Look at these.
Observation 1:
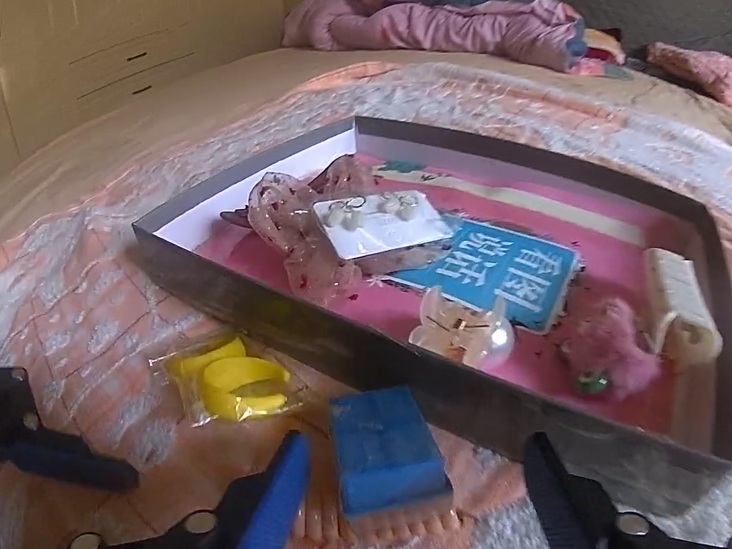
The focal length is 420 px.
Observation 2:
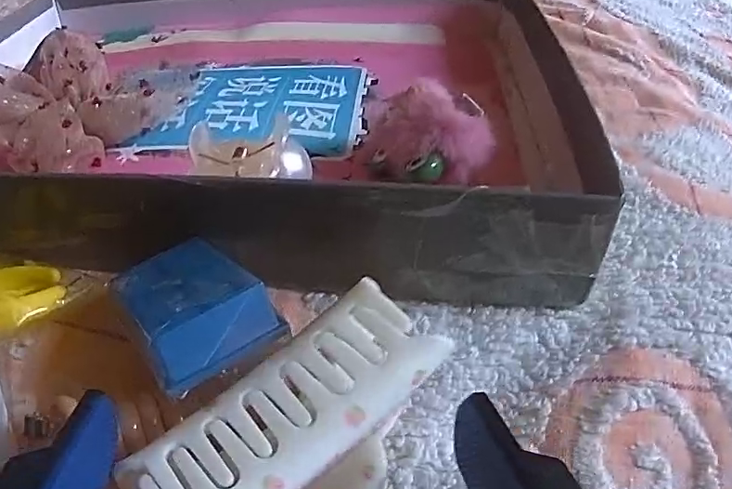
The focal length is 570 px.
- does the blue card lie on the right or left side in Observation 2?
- left
